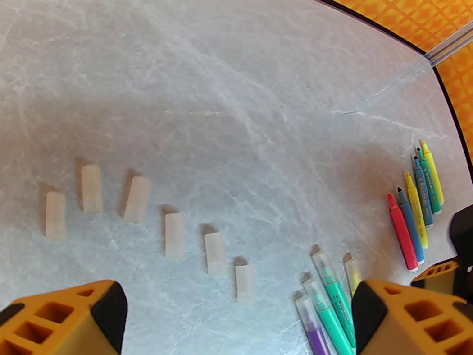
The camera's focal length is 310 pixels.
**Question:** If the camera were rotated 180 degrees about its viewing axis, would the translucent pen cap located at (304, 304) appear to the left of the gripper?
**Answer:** yes

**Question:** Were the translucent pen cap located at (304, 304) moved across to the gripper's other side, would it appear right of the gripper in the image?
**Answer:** no

